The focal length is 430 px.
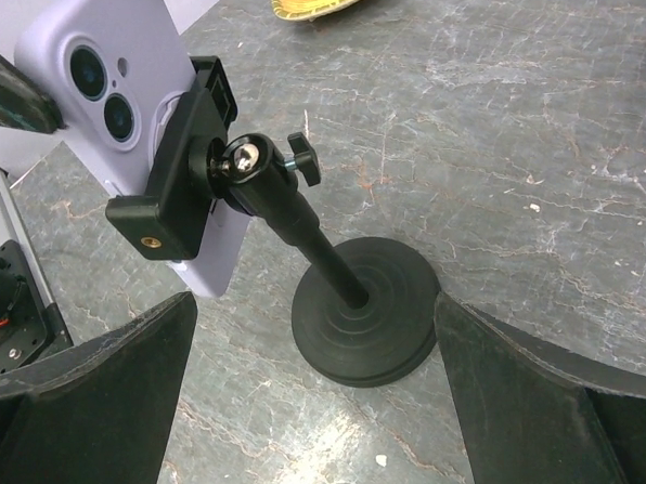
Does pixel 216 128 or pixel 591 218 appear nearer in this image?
pixel 216 128

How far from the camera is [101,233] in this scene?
47.7cm

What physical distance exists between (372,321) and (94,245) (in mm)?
345

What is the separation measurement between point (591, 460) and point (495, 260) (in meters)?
0.244

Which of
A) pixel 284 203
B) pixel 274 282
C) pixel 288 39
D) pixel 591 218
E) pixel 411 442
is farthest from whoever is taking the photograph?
pixel 288 39

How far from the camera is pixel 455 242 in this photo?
0.314 metres

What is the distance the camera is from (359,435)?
27.0 cm

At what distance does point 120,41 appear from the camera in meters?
0.143

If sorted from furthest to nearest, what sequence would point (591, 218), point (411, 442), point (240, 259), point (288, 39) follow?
1. point (288, 39)
2. point (240, 259)
3. point (591, 218)
4. point (411, 442)

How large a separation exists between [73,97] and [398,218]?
10.15 inches

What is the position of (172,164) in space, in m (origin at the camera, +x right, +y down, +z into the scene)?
(-0.056, -0.029, 0.157)

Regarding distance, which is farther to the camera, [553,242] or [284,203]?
[553,242]

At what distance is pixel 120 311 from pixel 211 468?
18.5 centimetres

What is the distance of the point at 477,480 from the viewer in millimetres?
112

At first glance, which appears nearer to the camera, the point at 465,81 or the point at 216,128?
the point at 216,128

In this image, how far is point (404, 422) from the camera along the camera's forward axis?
0.868ft

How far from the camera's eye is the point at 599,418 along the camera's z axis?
64 millimetres

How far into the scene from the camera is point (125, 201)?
0.491 ft

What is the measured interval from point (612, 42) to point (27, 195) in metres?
0.700

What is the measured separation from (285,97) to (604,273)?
13.97 inches

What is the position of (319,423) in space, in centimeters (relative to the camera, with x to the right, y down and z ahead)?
(-0.3, 12.2, 28.3)

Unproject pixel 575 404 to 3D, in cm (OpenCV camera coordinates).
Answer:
(4.2, 2.7, 7.0)

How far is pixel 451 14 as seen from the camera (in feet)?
1.460
